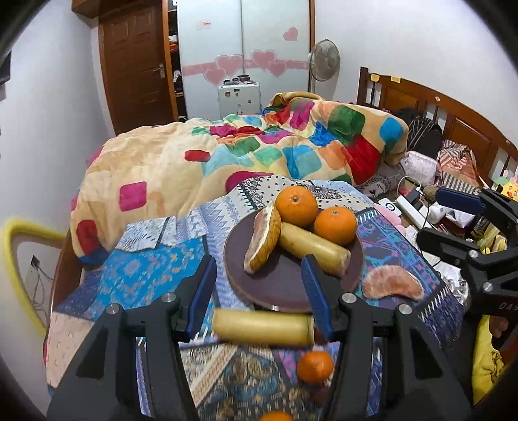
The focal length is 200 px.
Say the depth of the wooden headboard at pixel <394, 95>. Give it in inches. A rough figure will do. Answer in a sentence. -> Measured from the camera, the wooden headboard at pixel <394, 95> is 40 inches away.
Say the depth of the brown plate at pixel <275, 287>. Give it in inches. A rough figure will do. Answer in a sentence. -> Measured from the camera, the brown plate at pixel <275, 287> is 9 inches away.
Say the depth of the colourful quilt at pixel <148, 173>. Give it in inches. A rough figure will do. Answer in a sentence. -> Measured from the camera, the colourful quilt at pixel <148, 173> is 20 inches away.
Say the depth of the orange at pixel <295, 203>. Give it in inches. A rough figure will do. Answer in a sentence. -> Measured from the camera, the orange at pixel <295, 203> is 11 inches away.
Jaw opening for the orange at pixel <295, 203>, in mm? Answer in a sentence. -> The orange at pixel <295, 203> measures 64 millimetres across.
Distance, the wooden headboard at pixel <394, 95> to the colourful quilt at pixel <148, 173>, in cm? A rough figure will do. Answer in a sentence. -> The distance separating the wooden headboard at pixel <394, 95> and the colourful quilt at pixel <148, 173> is roughly 156 centimetres.
